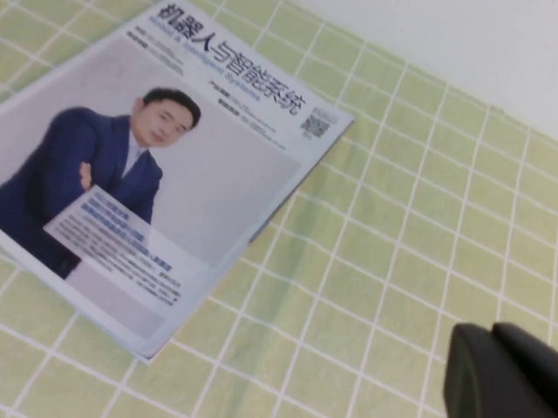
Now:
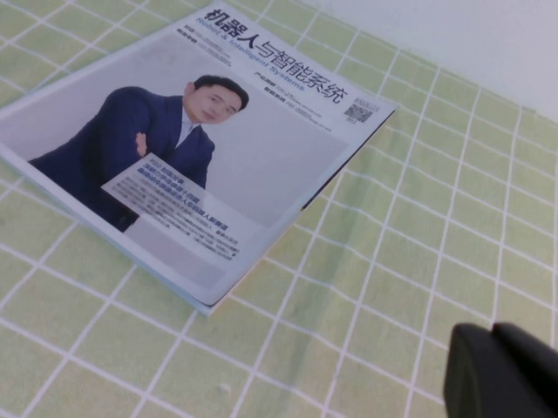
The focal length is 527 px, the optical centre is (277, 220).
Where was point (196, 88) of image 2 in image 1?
[145, 105]
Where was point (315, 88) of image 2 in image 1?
[272, 97]
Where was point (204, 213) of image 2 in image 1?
[148, 253]
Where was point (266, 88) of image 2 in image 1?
[219, 100]
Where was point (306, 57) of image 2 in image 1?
[264, 58]
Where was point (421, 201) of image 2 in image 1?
[372, 224]
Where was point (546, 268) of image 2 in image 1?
[492, 294]
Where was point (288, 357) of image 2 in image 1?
[225, 404]
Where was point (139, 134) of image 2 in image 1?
[83, 164]
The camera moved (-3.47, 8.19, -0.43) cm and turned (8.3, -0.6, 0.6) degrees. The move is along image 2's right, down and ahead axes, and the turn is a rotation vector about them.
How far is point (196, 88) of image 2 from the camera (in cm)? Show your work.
In image 1: (145, 105)
Lens distortion: small
Without the rotation = (145, 105) rotated by (-8.3, 0.6, -0.6) degrees = (153, 185)
Disparity in y = 185 − 88 = 97 px
Pixels from centre = 185 − 220 = -35 px
Depth = (focal length × move down − pixels from centre × move ahead) / disparity = (527 × 8.19 − (-35) × (-0.43)) / 97 = (4316.13 − 15.05) / 97 = 4301.08 / 97 = 44.3 cm
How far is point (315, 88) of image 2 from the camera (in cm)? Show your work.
In image 1: (272, 97)
Lens distortion: small
Without the rotation = (272, 97) rotated by (-8.3, 0.6, -0.6) degrees = (277, 175)
Disparity in y = 175 − 88 = 87 px
Pixels from centre = 175 − 220 = -45 px
Depth = (focal length × move down − pixels from centre × move ahead) / disparity = (527 × 8.19 − (-45) × (-0.43)) / 87 = (4316.13 − 19.35) / 87 = 4296.78 / 87 = 49.4 cm
